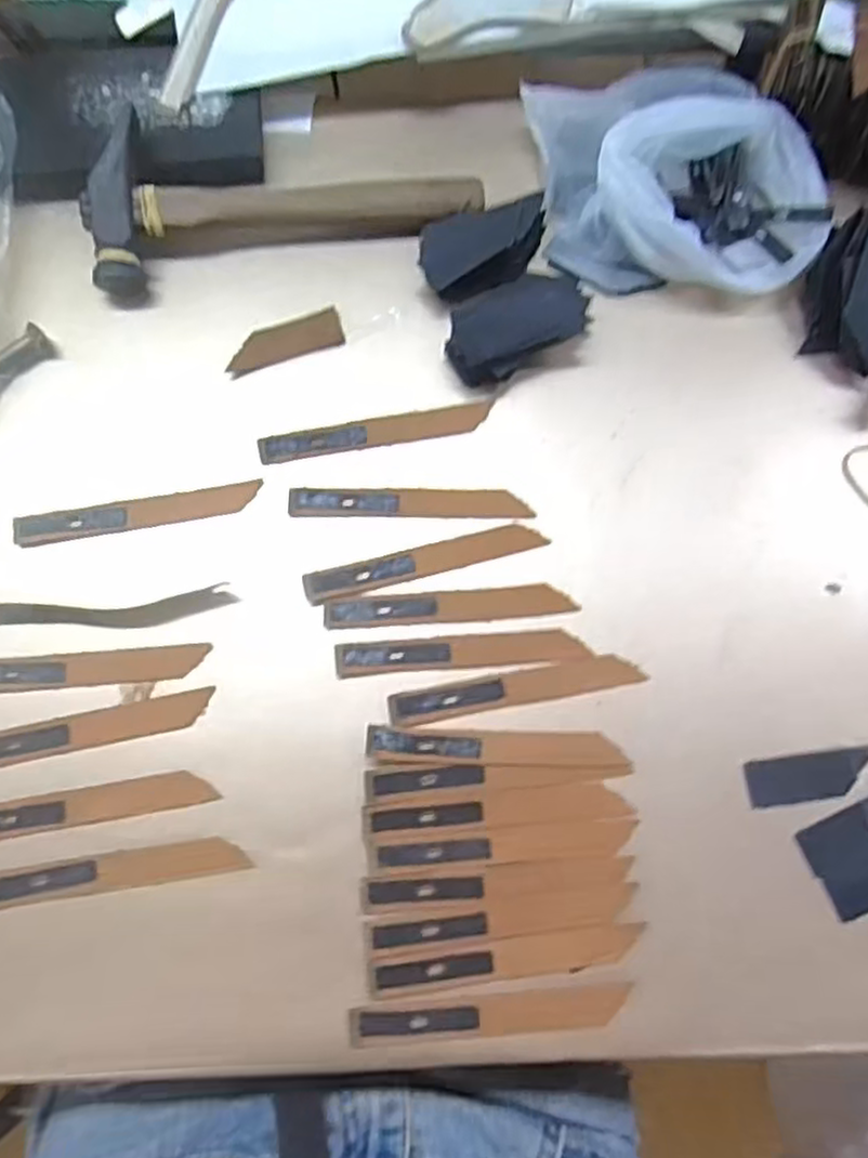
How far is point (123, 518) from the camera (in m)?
0.403
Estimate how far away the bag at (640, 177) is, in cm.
43.9
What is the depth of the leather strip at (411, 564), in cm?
39.7
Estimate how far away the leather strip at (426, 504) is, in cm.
40.9
